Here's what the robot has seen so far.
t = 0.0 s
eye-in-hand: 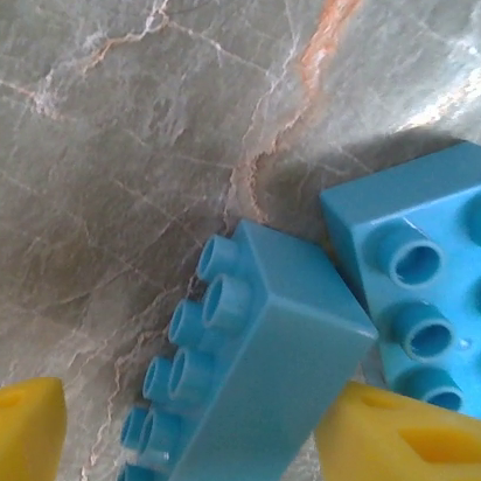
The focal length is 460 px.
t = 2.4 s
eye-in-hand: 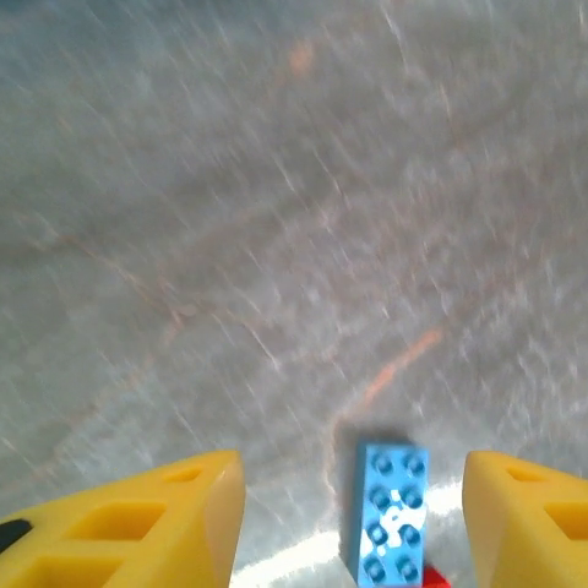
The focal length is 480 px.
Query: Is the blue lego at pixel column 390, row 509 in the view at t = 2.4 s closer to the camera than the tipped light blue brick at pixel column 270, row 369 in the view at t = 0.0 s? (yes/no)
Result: no
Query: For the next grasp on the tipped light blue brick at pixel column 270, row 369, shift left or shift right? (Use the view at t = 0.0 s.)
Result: right
